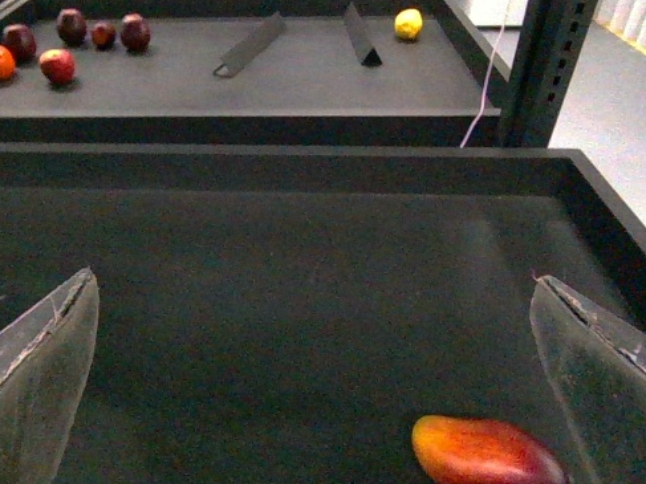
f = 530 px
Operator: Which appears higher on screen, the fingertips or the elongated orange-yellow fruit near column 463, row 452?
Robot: the fingertips
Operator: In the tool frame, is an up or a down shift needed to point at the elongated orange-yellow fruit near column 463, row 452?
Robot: down
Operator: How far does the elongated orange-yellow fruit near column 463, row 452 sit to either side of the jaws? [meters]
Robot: 0.15 meters to the right
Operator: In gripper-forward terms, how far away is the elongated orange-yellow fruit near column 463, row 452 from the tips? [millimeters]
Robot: roughly 184 millimeters
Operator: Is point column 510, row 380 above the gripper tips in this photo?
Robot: no
